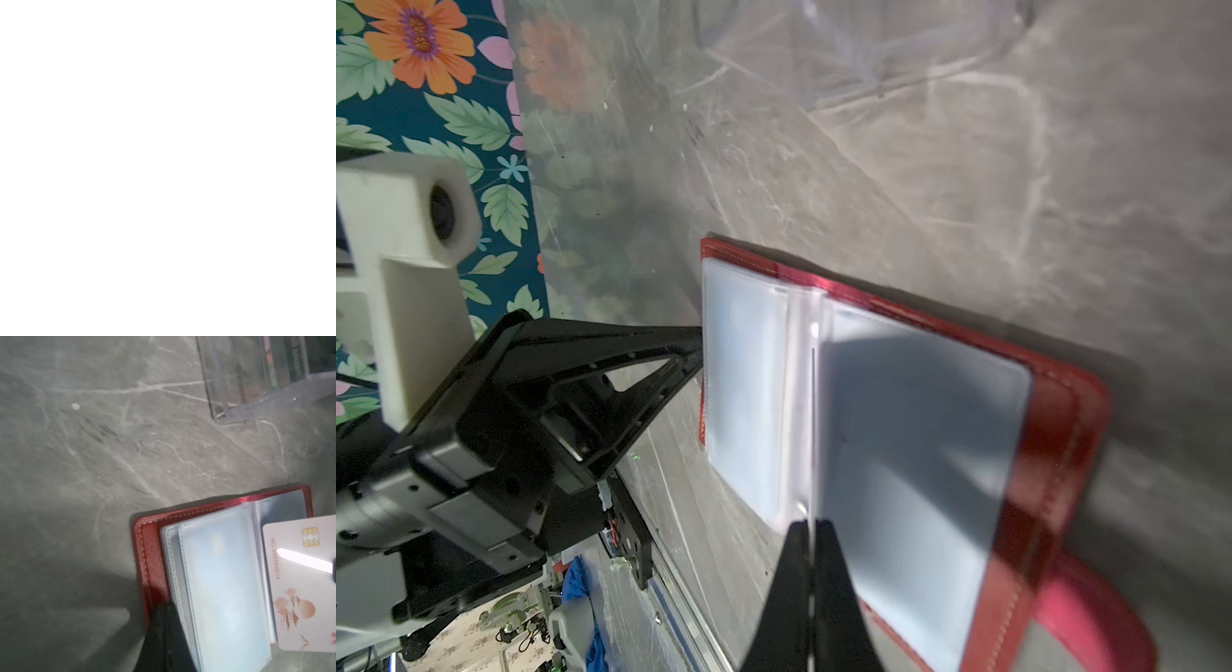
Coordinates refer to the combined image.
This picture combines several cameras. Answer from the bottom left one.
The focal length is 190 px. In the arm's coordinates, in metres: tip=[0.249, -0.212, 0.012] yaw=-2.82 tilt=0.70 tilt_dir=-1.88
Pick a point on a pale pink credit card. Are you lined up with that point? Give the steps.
Pale pink credit card: at (316, 598)
Where the gripper would land if lowered straight down: (158, 607)
Gap right in the picture ≈ 0.096 m
Gap up in the picture ≈ -0.003 m
Picture right, in the arm's axes = (cos(yaw), sin(yaw)) = (cos(-2.82), sin(-2.82)) = (-0.949, -0.316)
Picture up, in the arm's axes = (-sin(yaw), cos(yaw)) = (0.316, -0.949)
Move = gap right × picture right + gap up × picture up = 0.096 × (-0.949, -0.316) + (-0.003) × (0.316, -0.949) = (-0.092, -0.027) m
Target = tip + move = (0.249, -0.212) + (-0.092, -0.027) = (0.157, -0.239) m
Length of the move = √((-0.092)² + (-0.027)²) = 0.096 m
Lined up (within 0.02 m)? 0.096 ≥ 0.02, so no
